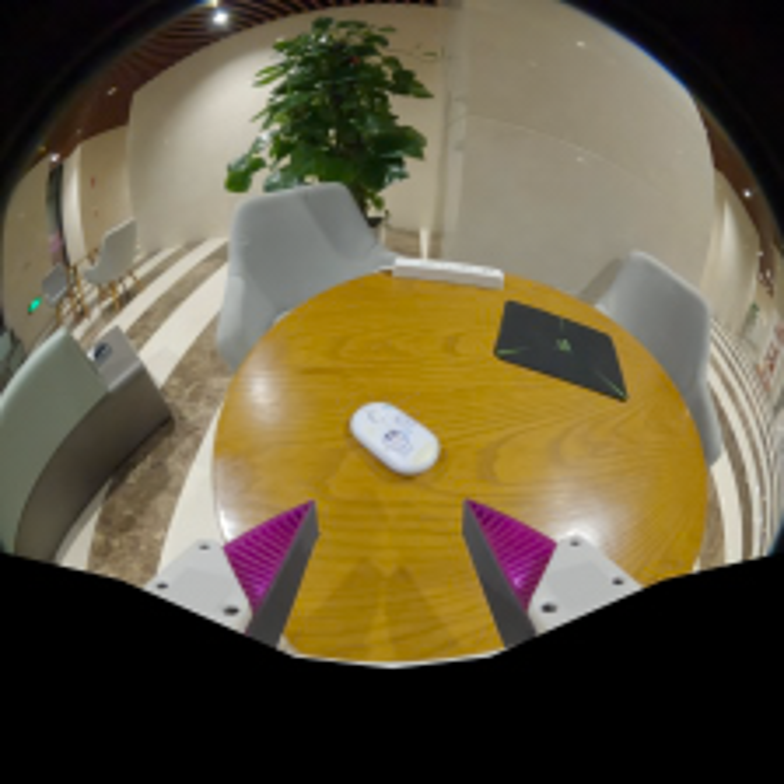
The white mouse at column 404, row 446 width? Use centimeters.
The width across the white mouse at column 404, row 446 works out to 5.1 centimeters.
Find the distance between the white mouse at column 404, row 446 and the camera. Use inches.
The camera is separated from the white mouse at column 404, row 446 by 12.0 inches.
